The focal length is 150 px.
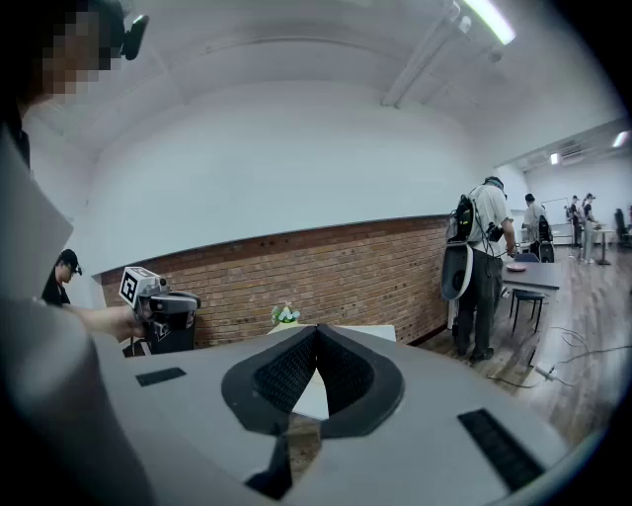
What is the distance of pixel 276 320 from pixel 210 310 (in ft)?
2.137

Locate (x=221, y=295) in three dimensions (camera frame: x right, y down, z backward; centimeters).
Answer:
(-78.7, 34.2, -109.3)

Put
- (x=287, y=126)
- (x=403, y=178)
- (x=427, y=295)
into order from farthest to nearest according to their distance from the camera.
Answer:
(x=427, y=295)
(x=403, y=178)
(x=287, y=126)

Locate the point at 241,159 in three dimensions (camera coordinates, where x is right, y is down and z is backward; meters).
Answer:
(-0.575, -0.717, -0.960)

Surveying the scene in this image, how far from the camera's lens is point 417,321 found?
1394 mm

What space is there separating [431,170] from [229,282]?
228.8cm

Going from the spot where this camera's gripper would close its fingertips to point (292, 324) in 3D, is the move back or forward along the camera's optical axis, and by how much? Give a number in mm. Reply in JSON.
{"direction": "forward", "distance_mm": 814}

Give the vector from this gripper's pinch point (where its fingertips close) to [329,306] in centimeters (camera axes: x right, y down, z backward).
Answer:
(11.3, 40.2, -112.8)

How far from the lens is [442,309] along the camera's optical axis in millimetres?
1465

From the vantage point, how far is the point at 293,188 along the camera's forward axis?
3.423 ft

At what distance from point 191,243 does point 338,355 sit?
1.289 meters

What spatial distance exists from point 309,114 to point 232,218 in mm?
1135

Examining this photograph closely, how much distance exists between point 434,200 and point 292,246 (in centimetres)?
151.2

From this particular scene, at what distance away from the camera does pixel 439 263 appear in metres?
1.451

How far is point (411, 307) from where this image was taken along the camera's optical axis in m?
1.376

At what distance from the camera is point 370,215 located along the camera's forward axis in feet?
3.788

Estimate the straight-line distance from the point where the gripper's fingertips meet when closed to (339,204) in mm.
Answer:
1105

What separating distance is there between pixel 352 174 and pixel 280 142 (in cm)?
62.7

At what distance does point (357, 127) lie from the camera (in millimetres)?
1140

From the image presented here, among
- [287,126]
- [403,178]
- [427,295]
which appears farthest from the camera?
[427,295]

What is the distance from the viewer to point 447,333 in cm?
137.8

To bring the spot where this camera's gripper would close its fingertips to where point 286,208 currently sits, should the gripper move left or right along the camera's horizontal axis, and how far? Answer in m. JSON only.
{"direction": "left", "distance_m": 0.209}

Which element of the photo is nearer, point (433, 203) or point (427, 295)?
point (433, 203)

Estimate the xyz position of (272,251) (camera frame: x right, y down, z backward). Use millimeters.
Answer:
(-359, -17, -1167)

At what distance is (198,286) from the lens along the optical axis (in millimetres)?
1061

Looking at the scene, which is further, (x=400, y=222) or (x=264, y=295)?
(x=400, y=222)
